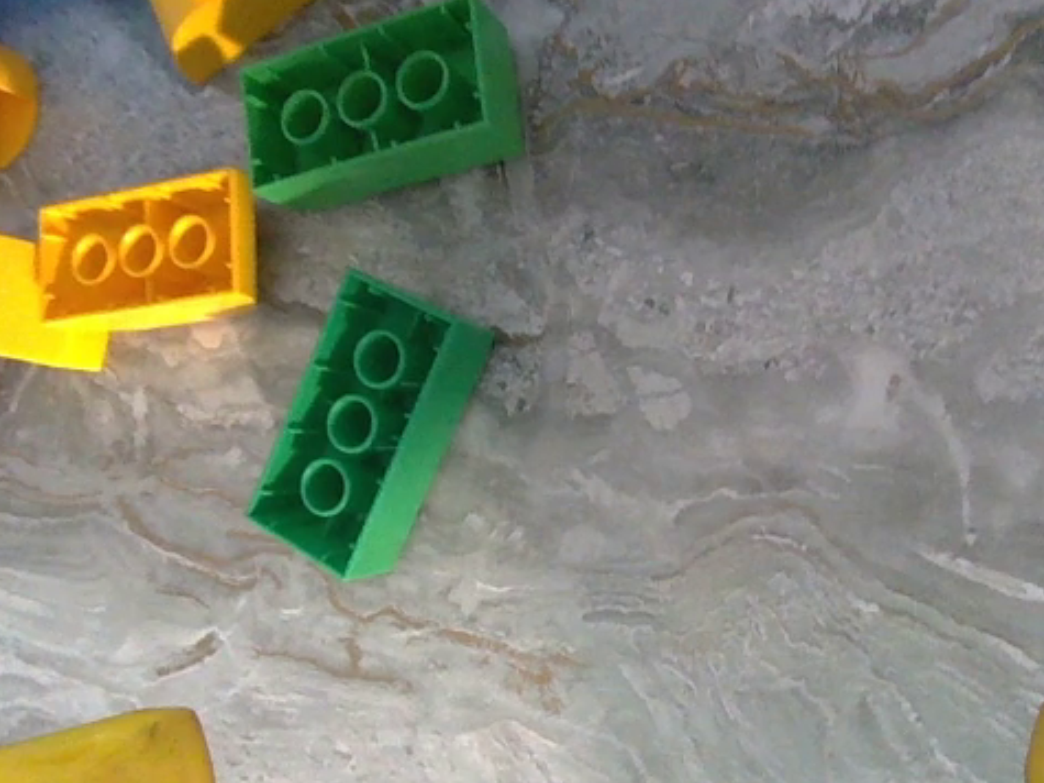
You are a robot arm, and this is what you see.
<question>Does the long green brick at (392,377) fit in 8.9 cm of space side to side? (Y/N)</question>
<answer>Y</answer>
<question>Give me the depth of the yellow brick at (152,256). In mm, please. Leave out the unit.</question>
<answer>218</answer>
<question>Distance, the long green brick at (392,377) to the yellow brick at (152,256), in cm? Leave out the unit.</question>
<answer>7.6</answer>
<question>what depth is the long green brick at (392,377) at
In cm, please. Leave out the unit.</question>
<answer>19.9</answer>
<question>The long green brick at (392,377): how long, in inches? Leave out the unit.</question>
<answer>2.5</answer>
